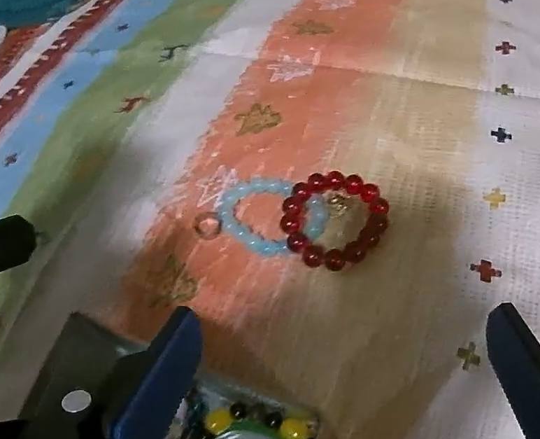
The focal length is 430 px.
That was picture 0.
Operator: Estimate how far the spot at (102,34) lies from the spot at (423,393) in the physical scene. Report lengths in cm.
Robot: 55.6 cm
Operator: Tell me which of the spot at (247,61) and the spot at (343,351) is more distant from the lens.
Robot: The spot at (247,61)
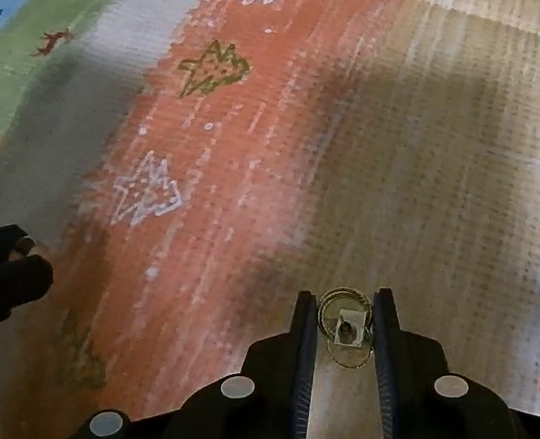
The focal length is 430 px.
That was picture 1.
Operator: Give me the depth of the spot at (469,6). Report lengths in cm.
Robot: 18.9 cm
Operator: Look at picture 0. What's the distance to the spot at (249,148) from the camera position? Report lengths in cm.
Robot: 33.3 cm
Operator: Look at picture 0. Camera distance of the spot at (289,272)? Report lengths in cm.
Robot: 26.8 cm
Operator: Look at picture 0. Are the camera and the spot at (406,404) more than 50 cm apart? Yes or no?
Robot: No
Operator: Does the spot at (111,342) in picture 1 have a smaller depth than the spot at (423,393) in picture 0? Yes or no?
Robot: Yes
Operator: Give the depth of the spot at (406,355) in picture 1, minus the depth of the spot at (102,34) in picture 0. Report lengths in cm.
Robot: -42.7 cm
